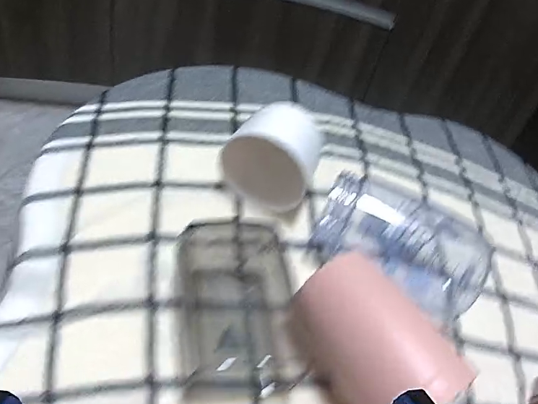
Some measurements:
Query: With x increasing rightward, is the step dx from the image centre to the pink cup near 366,337 positive?
[A] yes
[B] no
Result: [A]
Query: Working right-to-left across the frame, which of the pink cup near 366,337 and the white cup near 270,157 gets handled last, the pink cup near 366,337 or the white cup near 270,157?
[A] the pink cup
[B] the white cup
Result: [B]
